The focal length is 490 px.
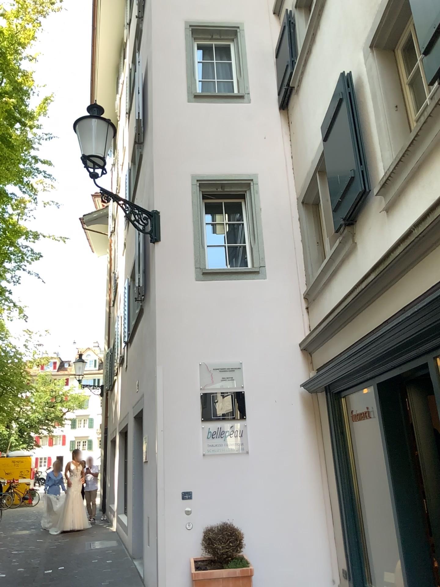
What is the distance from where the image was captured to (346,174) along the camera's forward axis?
4.16 m

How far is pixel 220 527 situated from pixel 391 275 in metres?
2.88

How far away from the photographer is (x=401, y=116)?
11.5ft

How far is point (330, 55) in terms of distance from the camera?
185 inches

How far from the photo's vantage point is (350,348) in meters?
3.81

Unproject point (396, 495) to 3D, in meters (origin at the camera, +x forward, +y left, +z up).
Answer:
(3.86, -1.38, -1.60)

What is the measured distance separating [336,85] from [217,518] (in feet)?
13.9

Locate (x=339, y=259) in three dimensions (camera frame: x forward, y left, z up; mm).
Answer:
(4555, -1101, 305)

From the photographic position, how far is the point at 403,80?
11.4 ft

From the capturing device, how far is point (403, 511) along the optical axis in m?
3.78

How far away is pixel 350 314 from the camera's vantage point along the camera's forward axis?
4.18 metres

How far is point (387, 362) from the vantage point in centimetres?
357

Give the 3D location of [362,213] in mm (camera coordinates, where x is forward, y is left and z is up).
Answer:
(4020, -1160, 646)

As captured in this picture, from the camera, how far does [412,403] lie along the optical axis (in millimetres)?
3953
